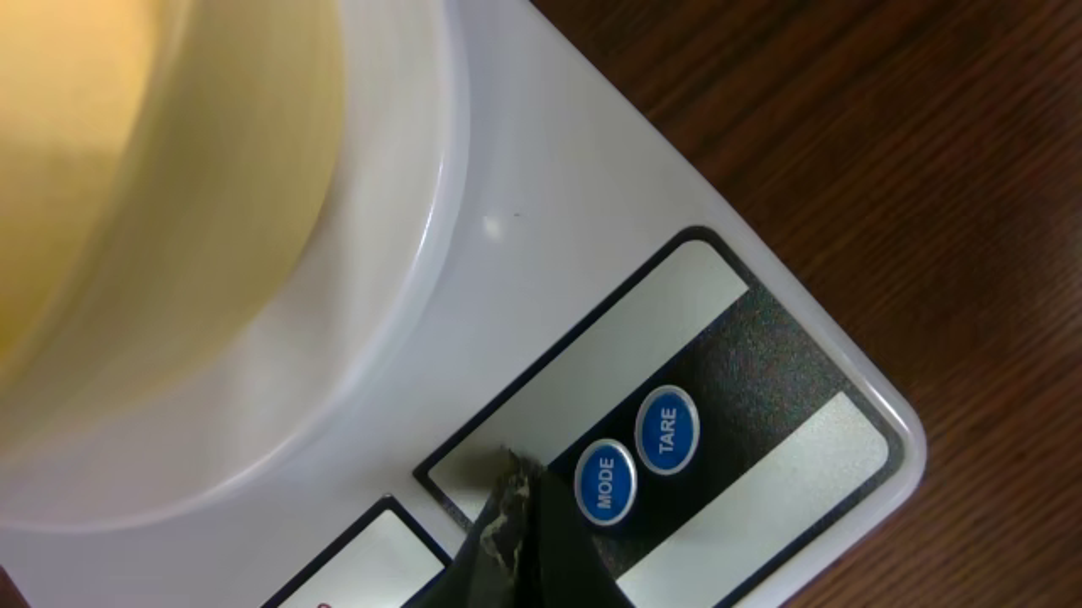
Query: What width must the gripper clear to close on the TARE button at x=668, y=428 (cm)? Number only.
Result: 1.1
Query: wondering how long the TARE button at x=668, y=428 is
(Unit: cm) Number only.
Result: 1.6
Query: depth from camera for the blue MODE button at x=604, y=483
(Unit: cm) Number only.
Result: 9.7
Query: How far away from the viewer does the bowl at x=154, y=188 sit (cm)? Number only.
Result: 8.9
